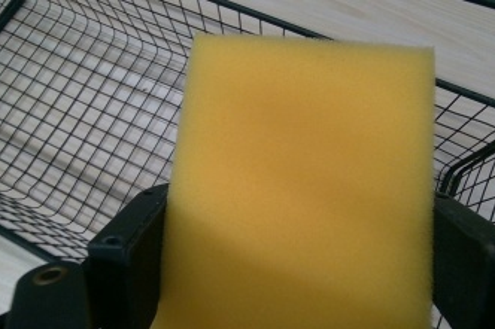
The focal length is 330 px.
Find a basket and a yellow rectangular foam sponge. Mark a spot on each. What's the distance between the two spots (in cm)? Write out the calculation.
Basket: pixel (63, 69), depth ~ 25.0 cm
Yellow rectangular foam sponge: pixel (295, 256), depth ~ 7.9 cm
Difference in the image plane ~ 19.1 cm
Depth difference = 25.0 - 7.9 = 17.1 cm
Straight-line distance = sqrt(difference in the image plane**2 + depth difference**2) = sqrt(19.1**2 + 17.1**2) = 25.6 cm
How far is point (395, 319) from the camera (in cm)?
7.7
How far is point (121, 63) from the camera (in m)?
0.247
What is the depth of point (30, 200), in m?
0.223
